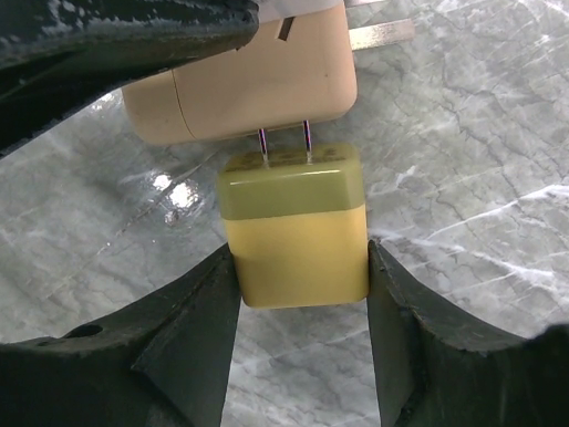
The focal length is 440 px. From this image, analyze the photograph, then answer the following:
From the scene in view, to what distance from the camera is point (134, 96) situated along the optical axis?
122 millimetres

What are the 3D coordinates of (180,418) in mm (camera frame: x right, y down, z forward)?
(-20, 40, 88)

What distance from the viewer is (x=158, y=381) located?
76mm

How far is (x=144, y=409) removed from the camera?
0.234 ft

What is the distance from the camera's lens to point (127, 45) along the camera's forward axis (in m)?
0.066

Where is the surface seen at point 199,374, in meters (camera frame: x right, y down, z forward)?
(-0.019, 0.036, 0.100)

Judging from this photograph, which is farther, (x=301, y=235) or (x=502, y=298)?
(x=502, y=298)

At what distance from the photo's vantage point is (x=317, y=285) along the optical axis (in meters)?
0.130

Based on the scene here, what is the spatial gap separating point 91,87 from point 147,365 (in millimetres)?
48

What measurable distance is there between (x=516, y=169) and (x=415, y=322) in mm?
104

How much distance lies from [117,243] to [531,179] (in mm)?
159

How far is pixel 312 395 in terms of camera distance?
174 mm

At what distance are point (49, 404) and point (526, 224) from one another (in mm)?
158

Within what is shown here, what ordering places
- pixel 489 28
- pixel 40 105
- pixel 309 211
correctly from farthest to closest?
1. pixel 489 28
2. pixel 309 211
3. pixel 40 105

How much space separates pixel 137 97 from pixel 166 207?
56 mm

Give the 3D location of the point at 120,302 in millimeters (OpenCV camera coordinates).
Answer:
(-64, 35, 176)

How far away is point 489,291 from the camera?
16.2 cm

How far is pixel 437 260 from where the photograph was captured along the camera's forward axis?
0.530ft

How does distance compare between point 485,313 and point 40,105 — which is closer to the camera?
point 40,105

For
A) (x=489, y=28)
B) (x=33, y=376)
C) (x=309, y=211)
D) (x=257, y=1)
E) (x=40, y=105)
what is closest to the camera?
(x=33, y=376)

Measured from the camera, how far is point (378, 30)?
0.497ft

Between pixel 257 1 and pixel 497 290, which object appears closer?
pixel 257 1

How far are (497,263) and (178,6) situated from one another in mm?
142
